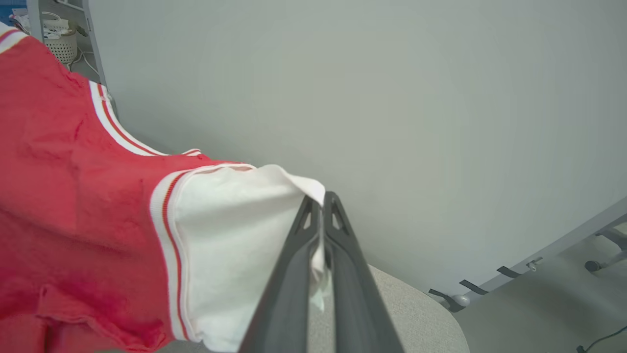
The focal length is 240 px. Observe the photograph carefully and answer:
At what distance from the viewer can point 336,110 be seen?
0.467m

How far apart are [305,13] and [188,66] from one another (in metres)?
0.318

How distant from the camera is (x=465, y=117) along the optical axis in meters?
0.392

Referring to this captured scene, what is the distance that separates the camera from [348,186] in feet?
1.824

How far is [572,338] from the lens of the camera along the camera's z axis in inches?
37.72

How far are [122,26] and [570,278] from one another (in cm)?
224.6

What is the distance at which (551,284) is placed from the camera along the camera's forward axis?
1189 millimetres

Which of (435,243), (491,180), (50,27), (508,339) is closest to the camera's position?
(491,180)

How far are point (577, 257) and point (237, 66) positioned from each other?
2189 mm

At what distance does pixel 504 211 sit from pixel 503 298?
3.012ft

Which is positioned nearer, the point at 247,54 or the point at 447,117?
the point at 447,117

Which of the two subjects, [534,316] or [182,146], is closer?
[182,146]

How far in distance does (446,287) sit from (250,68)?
70.7 cm

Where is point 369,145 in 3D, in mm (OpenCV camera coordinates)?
(116, -62, 481)

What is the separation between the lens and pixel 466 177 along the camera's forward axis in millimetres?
443

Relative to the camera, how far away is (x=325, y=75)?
0.440 m

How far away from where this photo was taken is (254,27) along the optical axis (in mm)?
444

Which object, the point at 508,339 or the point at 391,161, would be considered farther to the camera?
the point at 508,339

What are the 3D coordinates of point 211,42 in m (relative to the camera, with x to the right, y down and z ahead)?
(-0.209, -0.281, 0.495)

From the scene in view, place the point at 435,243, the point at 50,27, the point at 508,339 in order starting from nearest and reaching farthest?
1. the point at 435,243
2. the point at 508,339
3. the point at 50,27

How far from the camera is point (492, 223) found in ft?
1.540

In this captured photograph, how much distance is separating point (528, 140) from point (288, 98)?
42.8cm

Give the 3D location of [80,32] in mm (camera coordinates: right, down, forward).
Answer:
(-1225, -763, 1198)
